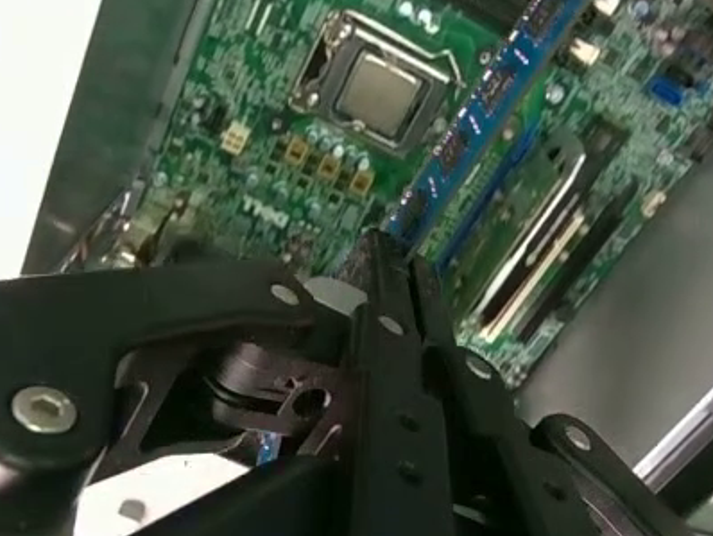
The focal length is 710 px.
Query: Please report the distance between the lens and the spot at pixel [651, 366]. Answer in a sentence.
Result: The camera is 32.6 centimetres from the spot at pixel [651, 366].
Query: Give the depth of the spot at pixel [710, 95] relative to the camera. Answer in a sentence.
Result: I'd estimate 34.7 centimetres.
Query: Measure the spot at pixel [360, 438] to the spot at pixel [88, 289], straight line. Tell me briefly.
Result: Approximately 4.0 centimetres.
Query: How far is the spot at pixel [527, 386] from where the picture was taken? Answer in a sentence.
Result: I'd say 42.4 centimetres.
Query: What distance separates the spot at pixel [360, 438] from the camera? Answer in a sentence.
Result: The depth is 8.6 centimetres.
Query: How far from the camera would you say the spot at pixel [88, 289] is? Tell me briefly.
Result: Looks like 9.1 centimetres.
Query: Could you estimate how far the spot at pixel [701, 131] is from the camera? Tell me briefly.
Result: Close to 34.9 centimetres.
Query: Along the viewing direction, how far away is the spot at pixel [90, 42]? Tell me briefly.
Result: About 21.3 centimetres from the camera.
